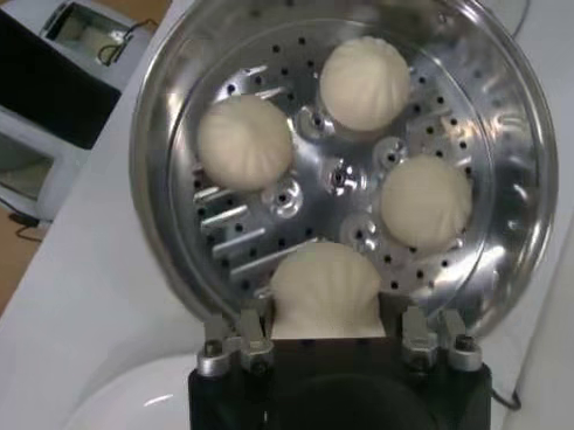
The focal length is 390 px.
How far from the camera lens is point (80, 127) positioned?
96.4 centimetres

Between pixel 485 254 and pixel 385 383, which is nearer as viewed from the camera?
pixel 385 383

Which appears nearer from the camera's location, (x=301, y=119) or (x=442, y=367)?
(x=442, y=367)

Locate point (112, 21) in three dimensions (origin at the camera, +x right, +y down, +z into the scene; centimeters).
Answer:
(-46.3, -51.7, 107.2)

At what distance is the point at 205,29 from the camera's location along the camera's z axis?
28.4cm

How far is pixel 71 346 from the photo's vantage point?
448 mm

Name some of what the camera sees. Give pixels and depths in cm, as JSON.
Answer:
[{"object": "steamer", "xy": [504, 129], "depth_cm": 30.4}]

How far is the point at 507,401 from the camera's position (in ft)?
1.469

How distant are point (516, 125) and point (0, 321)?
0.559 metres

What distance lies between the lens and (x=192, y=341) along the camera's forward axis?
452 millimetres

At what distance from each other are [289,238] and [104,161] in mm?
276

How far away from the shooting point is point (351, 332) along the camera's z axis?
0.220 meters

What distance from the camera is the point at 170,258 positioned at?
0.255 metres

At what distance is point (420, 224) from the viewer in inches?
11.31

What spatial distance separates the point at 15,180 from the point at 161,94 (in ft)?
3.250

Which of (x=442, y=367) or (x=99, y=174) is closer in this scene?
(x=442, y=367)

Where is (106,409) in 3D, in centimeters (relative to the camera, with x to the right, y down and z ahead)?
(-19.1, 20.8, 42.1)

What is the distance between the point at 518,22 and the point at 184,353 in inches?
24.16
